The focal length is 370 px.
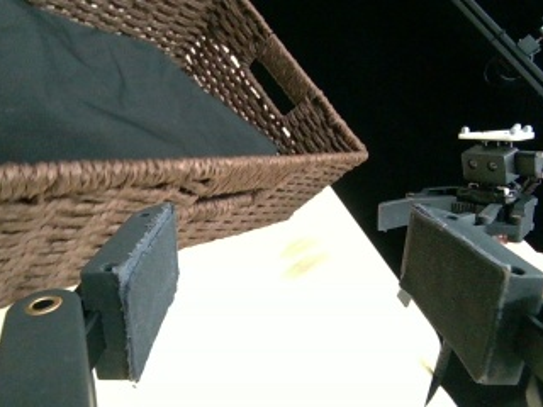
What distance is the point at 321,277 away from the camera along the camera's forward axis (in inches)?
16.51

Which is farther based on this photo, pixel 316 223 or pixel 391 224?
pixel 316 223

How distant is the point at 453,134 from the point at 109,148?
1.24 metres

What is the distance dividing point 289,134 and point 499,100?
1011 millimetres

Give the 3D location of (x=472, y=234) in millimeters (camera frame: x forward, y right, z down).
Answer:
(79, 42, 7)

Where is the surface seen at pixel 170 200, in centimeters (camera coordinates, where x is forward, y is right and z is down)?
(18.1, -5.0, -0.1)

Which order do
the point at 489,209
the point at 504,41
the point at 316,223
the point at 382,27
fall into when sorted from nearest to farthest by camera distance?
1. the point at 489,209
2. the point at 316,223
3. the point at 504,41
4. the point at 382,27

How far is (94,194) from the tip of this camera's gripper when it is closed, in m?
0.07

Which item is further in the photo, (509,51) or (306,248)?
(509,51)

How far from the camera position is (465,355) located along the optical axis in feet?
0.25

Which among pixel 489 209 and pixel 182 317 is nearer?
pixel 182 317

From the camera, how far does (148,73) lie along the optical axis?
0.33 metres

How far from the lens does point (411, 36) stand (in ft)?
4.04

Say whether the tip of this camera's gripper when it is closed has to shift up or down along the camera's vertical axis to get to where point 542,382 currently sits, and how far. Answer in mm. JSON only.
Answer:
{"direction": "down", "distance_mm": 22}

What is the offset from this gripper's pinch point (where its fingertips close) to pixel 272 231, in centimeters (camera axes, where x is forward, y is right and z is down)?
(29.4, -0.5, 2.3)

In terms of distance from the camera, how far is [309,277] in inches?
15.89

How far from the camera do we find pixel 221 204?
0.25 metres

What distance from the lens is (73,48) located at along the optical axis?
0.26m

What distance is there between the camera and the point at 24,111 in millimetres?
180

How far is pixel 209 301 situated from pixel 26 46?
8.11 inches

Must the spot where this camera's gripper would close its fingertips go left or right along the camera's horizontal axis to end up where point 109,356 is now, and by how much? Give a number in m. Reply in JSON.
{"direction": "left", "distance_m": 0.036}

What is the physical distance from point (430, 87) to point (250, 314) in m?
1.18

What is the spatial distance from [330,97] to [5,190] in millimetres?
1426

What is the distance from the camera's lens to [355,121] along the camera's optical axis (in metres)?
1.40

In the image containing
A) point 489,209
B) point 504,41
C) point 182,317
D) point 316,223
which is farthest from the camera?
point 504,41

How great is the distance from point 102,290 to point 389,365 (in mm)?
409

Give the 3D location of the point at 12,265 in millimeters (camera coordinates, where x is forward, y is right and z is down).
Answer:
(149, -108, 26)
